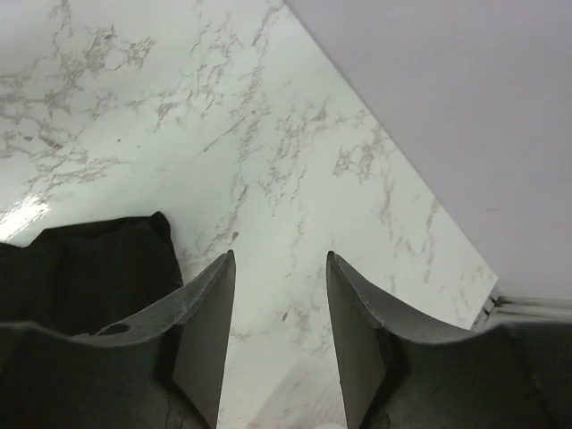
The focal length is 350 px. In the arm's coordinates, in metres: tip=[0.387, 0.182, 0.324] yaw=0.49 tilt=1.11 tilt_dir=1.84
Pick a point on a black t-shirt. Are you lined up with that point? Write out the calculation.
Black t-shirt: pixel (80, 277)
Going straight down, the gripper lands at: (181, 279)
Offset right in the image ≈ -0.107 m
Offset up in the image ≈ 0.001 m
Image right, in the arm's axes = (cos(yaw), sin(yaw)) = (cos(0.49), sin(0.49)) = (0.882, 0.471)
Image up, in the arm's axes = (-sin(yaw), cos(yaw)) = (-0.471, 0.882)
Move = offset right · image right + offset up · image up = -0.107 · (0.882, 0.471) + 0.001 · (-0.471, 0.882) = (-0.095, -0.050) m
New position = tip + move = (0.387, 0.182) + (-0.095, -0.050) = (0.292, 0.132) m
Distance to move = √((-0.095)² + (-0.050)²) = 0.107 m
Lined up (within 0.02 m)? 0.107 ≥ 0.02, so no
